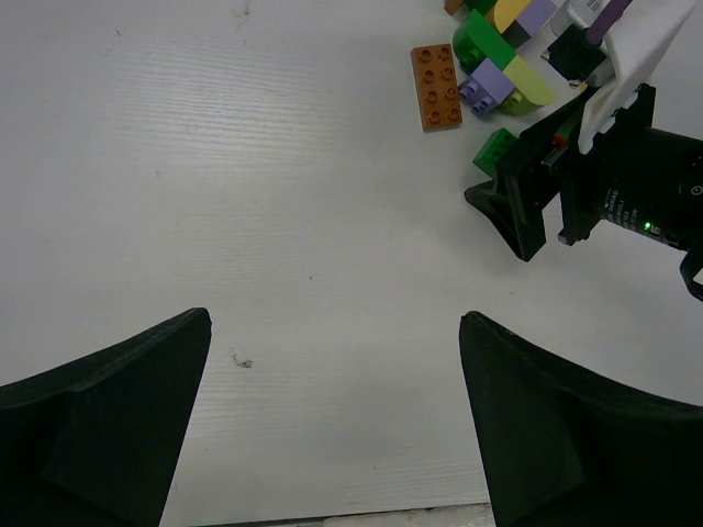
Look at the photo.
Q1. Would the green brick at x=499, y=143 need to be nudged right or left to be horizontally centred in the image?
A1. Left

Q2. which way do i move the gripper sideways to line up with the orange-brown brick at x=433, y=60?
A2. Right

Q3. Judging by the image, which way, down or up, should the green brick at x=499, y=143 go to reach the orange-brown brick at x=433, y=60?
A3. Up

